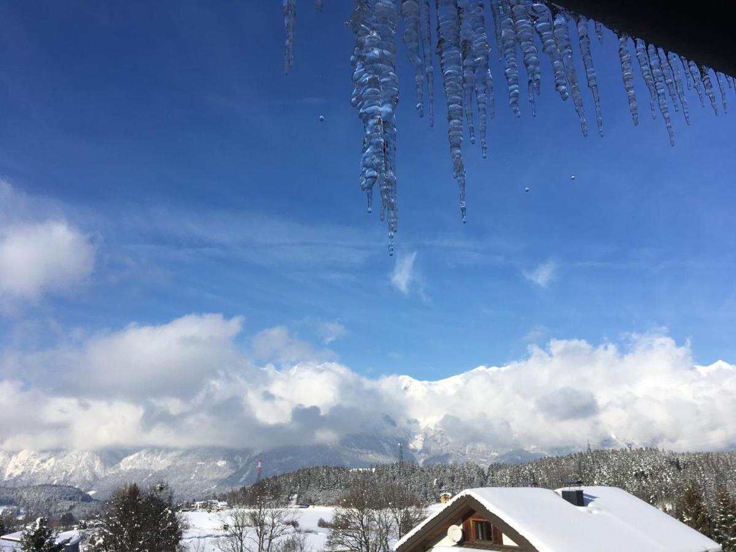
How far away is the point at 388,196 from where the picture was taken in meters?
2.45

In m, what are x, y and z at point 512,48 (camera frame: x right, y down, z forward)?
(0.61, -0.96, 2.15)

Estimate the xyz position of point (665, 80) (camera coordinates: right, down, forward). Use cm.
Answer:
(148, -98, 255)

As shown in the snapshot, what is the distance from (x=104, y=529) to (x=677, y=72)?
149ft

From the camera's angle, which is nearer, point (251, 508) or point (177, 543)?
point (177, 543)

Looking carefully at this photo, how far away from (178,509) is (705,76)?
5442 cm

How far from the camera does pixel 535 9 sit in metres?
1.90

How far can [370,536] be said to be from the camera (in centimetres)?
4803

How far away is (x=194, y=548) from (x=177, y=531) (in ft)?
71.3

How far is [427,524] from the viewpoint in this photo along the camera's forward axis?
1873 cm

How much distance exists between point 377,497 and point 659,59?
186 ft

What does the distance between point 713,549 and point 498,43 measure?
22.8 m

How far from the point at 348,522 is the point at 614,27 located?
48.5m

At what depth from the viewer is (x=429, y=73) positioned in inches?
91.2

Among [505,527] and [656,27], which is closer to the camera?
[656,27]

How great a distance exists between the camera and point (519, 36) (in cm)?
209

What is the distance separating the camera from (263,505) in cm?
6238

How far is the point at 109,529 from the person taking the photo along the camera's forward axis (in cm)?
3644

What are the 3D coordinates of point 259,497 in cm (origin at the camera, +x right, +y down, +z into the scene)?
(-1308, 2672, 6169)

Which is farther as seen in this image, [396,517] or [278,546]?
[278,546]

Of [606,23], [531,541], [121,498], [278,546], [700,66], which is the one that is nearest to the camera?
[606,23]

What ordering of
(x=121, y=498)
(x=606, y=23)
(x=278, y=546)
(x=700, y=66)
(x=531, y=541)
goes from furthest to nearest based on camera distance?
(x=278, y=546) > (x=121, y=498) > (x=531, y=541) > (x=700, y=66) > (x=606, y=23)

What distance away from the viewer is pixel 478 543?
17.5m
